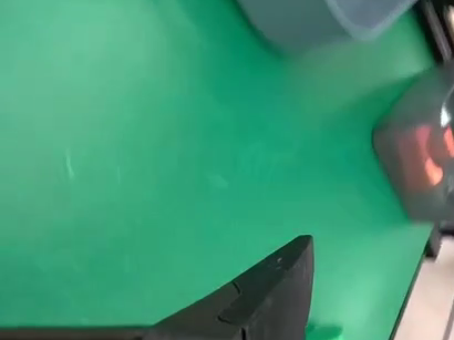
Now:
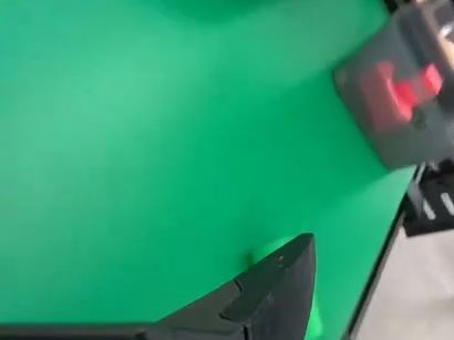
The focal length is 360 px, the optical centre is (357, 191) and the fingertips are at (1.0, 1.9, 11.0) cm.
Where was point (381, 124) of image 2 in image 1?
[412, 184]
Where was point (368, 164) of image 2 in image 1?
[395, 217]
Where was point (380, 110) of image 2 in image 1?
[412, 171]
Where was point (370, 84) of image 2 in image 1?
[406, 148]
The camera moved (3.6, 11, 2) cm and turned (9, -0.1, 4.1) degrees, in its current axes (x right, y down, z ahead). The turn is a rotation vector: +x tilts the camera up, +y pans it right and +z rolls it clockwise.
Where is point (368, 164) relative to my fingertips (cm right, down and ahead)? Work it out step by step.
Match in image 1: (395, 217)
Lens distortion: small
With the camera's turn undone = (395, 217) rotated by (-9, 0.1, -4.1) degrees = (400, 272)
Shift in y = 272 - 164 = 108 px
Pixels from centre = 272 - 191 = 81 px
Depth = (focal length * move down - pixels from centre * move ahead) / shift = (360 * 11 - 81 * 2) / 108 = (3960 - 162) / 108 = 3798 / 108 = 35.2 cm
Right of the camera = (x - centre x) * depth / focal length = (368 - 357) * 35.2 / 360 = 1.1 cm
Down from the camera = (y - centre y) * depth / focal length = (164 - 191) * 35.2 / 360 = -2.6 cm
From the fingertips = (right, down, depth) - fingertips = (1.1, -2.6, 35.2) - (1.0, 1.9, 11.0) = (0.1, -4.5, 24.2) cm
Would closing now pinch that exact spot? no
